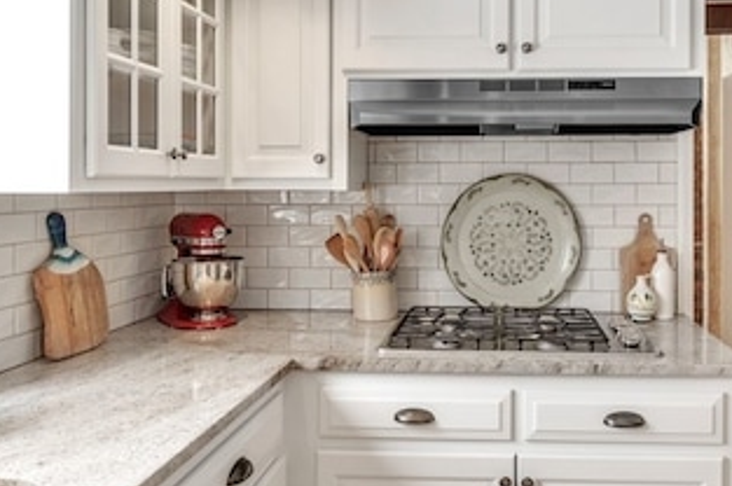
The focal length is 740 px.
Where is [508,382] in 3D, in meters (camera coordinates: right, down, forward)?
(0.38, 0.36, 1.96)

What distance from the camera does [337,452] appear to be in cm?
206

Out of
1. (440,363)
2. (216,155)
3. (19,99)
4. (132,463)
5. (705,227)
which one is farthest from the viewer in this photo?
(705,227)

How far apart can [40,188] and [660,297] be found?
1.79 meters

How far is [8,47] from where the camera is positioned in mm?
1582

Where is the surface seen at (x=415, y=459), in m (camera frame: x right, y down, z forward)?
(0.14, 0.56, 2.02)

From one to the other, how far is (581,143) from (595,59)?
454mm

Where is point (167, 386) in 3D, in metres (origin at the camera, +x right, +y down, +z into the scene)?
(-0.43, 0.31, 1.78)

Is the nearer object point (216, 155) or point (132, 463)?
point (132, 463)

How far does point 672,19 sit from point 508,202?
0.83 metres

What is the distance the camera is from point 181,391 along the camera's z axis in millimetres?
1740

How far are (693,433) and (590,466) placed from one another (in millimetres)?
276

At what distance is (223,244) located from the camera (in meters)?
2.51

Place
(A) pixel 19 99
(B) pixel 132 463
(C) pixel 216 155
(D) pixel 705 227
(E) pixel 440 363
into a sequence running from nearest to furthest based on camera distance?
(B) pixel 132 463, (A) pixel 19 99, (E) pixel 440 363, (C) pixel 216 155, (D) pixel 705 227

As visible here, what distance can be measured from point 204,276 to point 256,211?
40cm

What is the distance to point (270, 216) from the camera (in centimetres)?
272

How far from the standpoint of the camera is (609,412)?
191 centimetres

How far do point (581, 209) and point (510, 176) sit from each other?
27cm

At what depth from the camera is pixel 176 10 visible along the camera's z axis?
77.8 inches

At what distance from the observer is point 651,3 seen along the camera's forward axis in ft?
6.62

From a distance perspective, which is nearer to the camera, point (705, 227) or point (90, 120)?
point (90, 120)

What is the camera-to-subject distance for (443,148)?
8.40 feet

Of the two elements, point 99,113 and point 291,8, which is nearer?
point 99,113
